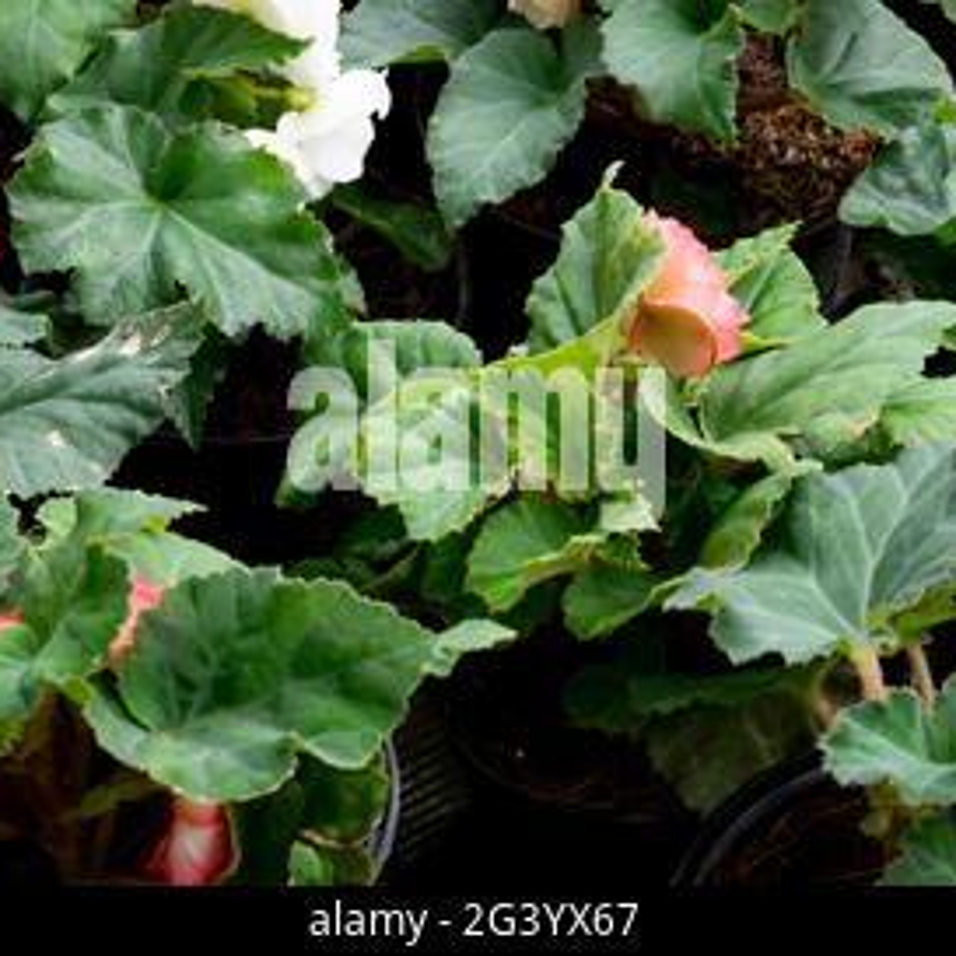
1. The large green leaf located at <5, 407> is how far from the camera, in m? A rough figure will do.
1.3
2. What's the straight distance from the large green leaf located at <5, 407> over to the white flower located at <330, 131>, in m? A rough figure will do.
0.2
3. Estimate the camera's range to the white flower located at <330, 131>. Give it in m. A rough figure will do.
1.4
